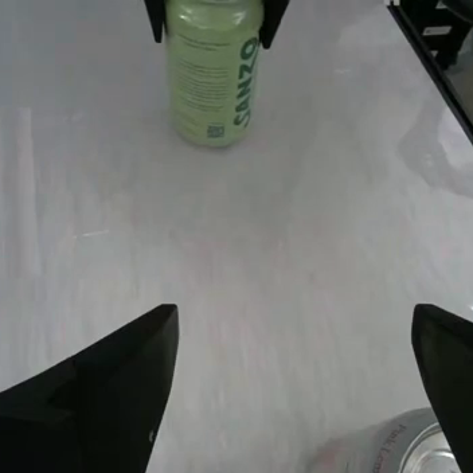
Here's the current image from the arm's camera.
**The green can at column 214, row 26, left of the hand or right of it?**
left

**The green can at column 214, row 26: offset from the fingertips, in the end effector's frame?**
left by 34 millimetres, up by 91 millimetres and forward by 194 millimetres

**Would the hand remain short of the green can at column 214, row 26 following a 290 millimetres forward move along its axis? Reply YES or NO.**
NO

